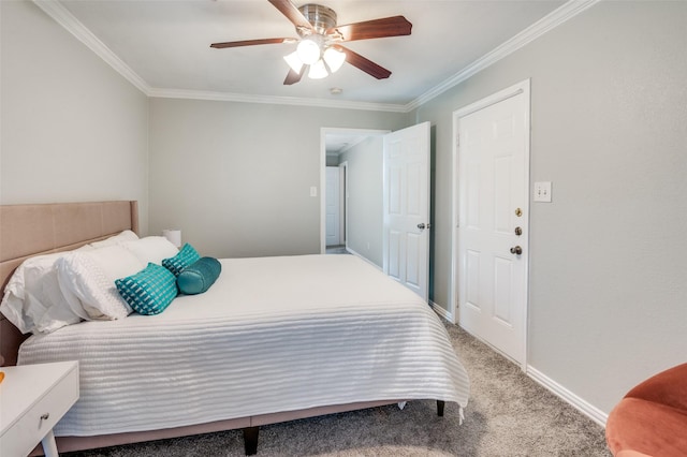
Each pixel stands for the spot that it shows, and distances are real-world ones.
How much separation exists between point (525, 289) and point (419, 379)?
115 centimetres

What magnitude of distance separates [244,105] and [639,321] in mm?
3739

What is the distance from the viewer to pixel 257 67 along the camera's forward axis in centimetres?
275

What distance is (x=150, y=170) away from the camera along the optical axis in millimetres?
3377

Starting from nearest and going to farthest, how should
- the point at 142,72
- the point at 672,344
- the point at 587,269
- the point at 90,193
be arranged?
the point at 672,344 → the point at 587,269 → the point at 90,193 → the point at 142,72

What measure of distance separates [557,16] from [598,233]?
1.34m

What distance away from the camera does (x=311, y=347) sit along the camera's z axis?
1.57 m

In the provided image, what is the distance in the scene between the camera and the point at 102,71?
2447 mm

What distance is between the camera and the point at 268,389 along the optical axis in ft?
4.99

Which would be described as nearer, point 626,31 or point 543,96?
point 626,31

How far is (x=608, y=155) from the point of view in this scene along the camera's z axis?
5.62 feet

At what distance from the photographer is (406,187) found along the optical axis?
3.66 m

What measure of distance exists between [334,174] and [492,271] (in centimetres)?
533

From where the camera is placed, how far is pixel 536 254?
7.14 feet

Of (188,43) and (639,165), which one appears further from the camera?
(188,43)

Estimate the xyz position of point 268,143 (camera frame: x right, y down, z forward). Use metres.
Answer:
(-0.86, -0.98, 3.66)

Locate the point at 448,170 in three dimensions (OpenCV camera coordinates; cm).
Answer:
(106, -59, 321)

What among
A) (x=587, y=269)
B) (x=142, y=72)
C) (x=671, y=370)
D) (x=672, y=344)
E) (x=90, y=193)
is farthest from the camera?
(x=142, y=72)

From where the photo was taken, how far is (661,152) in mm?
1479

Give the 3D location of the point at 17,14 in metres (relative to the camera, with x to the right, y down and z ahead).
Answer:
(-1.66, -1.09, 1.62)

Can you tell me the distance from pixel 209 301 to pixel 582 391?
2.20 m

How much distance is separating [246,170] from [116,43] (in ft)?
5.12

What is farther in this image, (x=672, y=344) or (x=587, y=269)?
(x=587, y=269)
